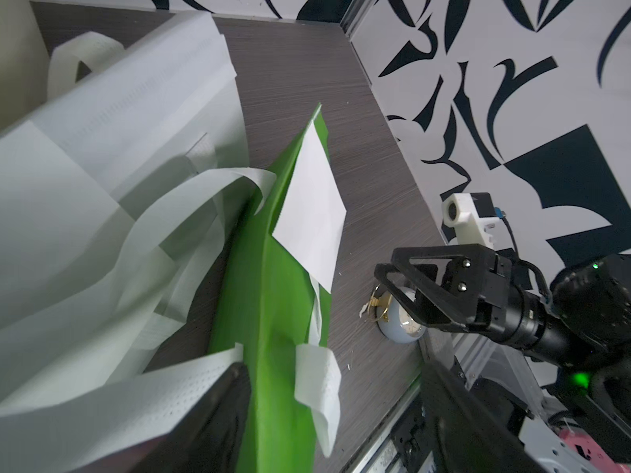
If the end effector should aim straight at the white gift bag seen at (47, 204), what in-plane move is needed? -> 11.3 cm left; 4.9 cm up
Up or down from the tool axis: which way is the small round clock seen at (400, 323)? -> down
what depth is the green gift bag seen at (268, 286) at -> 15.1 cm
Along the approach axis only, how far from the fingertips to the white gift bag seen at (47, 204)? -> 3.5 cm
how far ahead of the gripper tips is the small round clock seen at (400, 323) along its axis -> 26.1 cm
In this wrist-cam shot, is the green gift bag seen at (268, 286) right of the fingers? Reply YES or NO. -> NO
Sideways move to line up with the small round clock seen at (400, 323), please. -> 11.6 cm right
